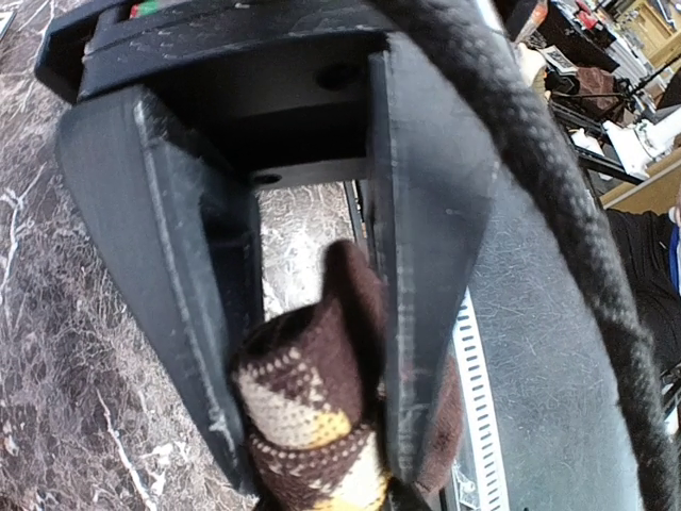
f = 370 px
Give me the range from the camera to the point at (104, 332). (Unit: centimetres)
24.9 cm
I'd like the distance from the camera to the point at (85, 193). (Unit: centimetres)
4.7 cm
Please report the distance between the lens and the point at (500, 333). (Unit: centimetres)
37.8 cm
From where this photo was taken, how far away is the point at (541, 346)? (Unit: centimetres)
39.5 cm
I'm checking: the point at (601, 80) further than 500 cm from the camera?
no
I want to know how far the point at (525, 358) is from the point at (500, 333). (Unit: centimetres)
5.0 cm
